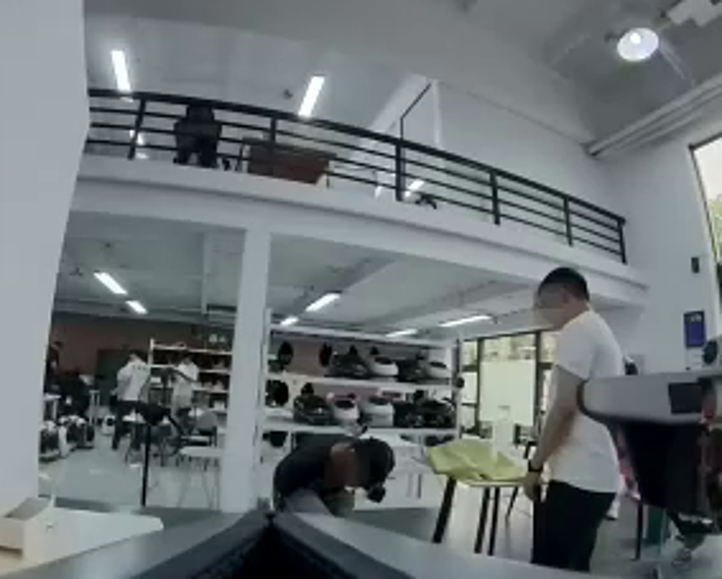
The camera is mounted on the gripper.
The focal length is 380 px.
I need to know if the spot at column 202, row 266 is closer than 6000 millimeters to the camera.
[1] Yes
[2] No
[1]
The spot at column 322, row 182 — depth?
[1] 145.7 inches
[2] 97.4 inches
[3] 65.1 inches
[1]
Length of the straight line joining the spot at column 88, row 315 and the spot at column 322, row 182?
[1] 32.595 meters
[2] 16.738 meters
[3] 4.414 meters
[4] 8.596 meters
[3]
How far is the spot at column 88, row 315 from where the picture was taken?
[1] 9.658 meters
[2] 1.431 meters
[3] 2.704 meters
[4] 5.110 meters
[4]
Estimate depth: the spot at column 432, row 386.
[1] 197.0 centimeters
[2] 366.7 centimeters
[2]
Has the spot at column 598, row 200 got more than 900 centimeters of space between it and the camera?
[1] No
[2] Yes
[1]
